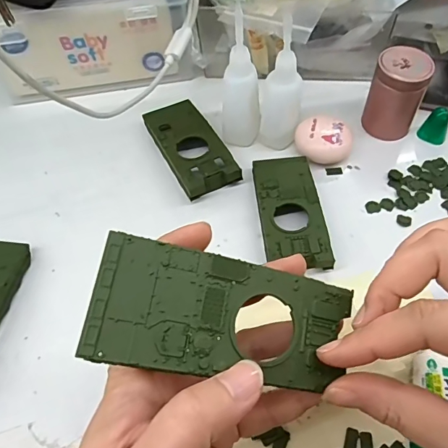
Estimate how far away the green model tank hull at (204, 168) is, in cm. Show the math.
Opposite edges: (166, 106), (217, 189)
True size ≈ 8.2 cm
Size in pixels = √((217 - 166)² + (189 - 106)²) = 97 px
Focal length ≈ 420 px
Depth = focal length · true size / size in pixels = 420 · 8.2 / 97 = 35.5 cm
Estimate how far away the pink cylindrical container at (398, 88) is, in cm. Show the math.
Opposite edges: (414, 47), (375, 138)
True size ≈ 8.4 cm
Size in pixels = √((414 - 375)² + (138 - 47)²) = 99 px
Depth = focal length · true size / size in pixels = 420 · 8.4 / 99 = 35.6 cm
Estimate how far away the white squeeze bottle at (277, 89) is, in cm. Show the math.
Opposite edges: (287, 10), (277, 150)
True size ≈ 11.0 cm
Size in pixels = √((287 - 277)² + (150 - 10)²) = 140 px
Depth = focal length · true size / size in pixels = 420 · 11.0 / 140 = 33.0 cm
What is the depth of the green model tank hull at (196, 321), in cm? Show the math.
Opposite edges: (88, 311), (345, 372)
True size ≈ 10.2 cm
Size in pixels = √((345 - 88)² + (372 - 311)²) = 264 px
Depth = focal length · true size / size in pixels = 420 · 10.2 / 264 = 16.2 cm
